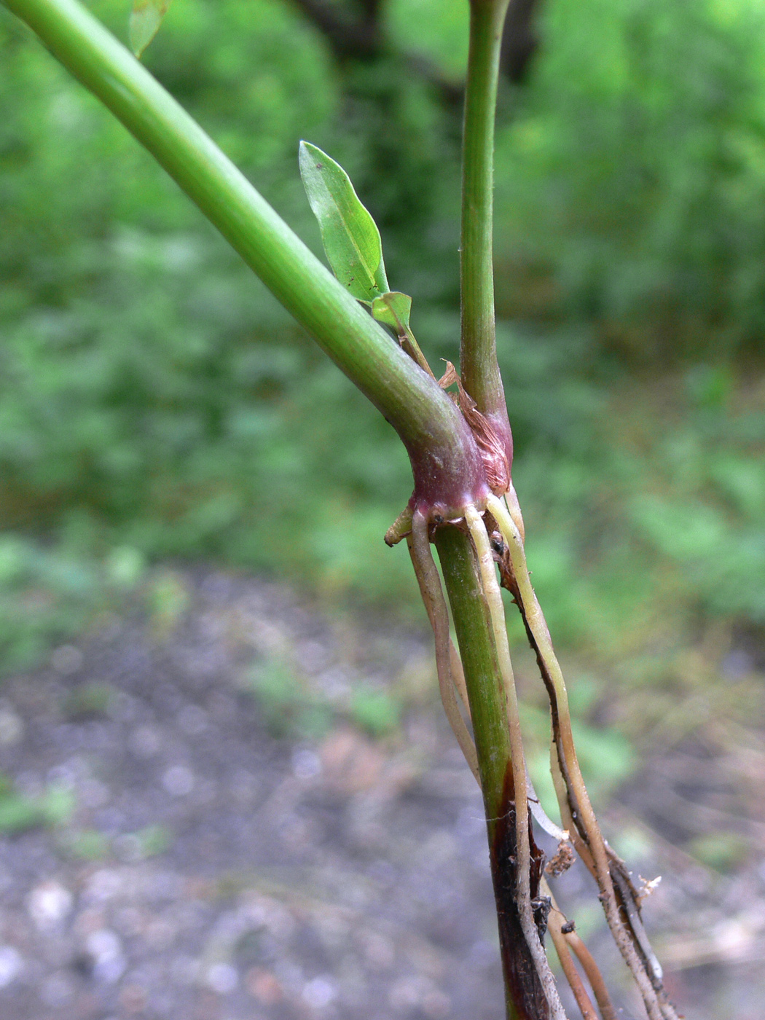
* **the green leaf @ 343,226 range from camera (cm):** 17
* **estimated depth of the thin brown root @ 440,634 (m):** 0.16
